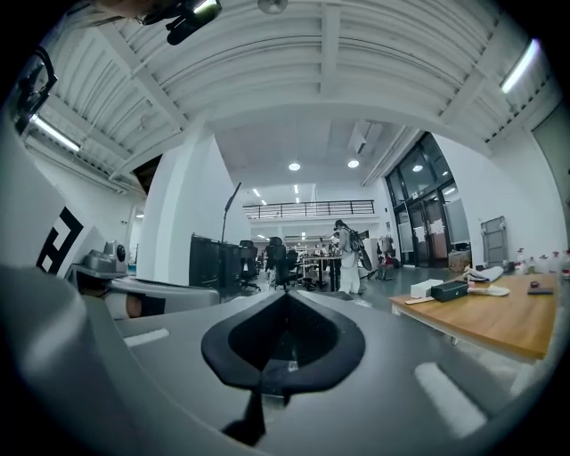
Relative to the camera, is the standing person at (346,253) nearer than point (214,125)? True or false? false
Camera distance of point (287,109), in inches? 47.0 inches
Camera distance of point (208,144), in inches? 52.5 inches
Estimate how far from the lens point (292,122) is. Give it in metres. 4.488 metres
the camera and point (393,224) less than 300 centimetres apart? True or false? false
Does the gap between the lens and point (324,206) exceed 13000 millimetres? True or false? false
